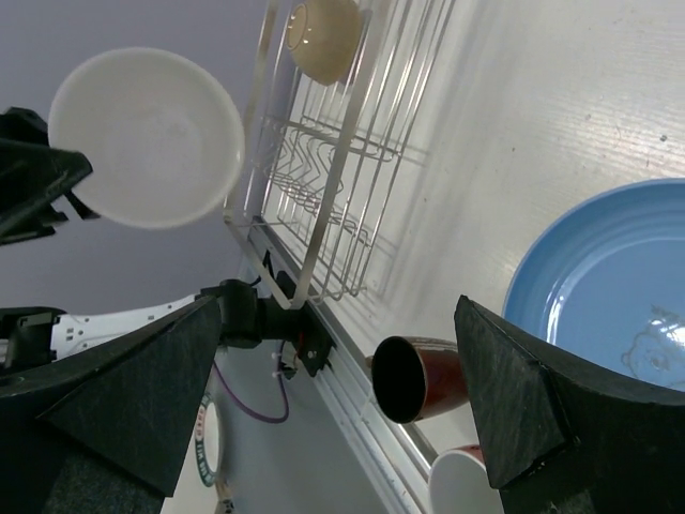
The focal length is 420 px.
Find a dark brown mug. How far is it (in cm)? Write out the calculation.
Location: (429, 395)
Opposite edges: (407, 337), (427, 417)
Apparent span = √((427 − 407)² + (417 − 337)²) = 82 px
True span ≈ 6.0 cm
Distance from the camera = focal length × true span ÷ apparent span = 420 × 6.0 ÷ 82 = 30.7 cm
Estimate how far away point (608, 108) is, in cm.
29.4
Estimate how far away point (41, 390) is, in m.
0.067
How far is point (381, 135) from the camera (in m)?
0.520
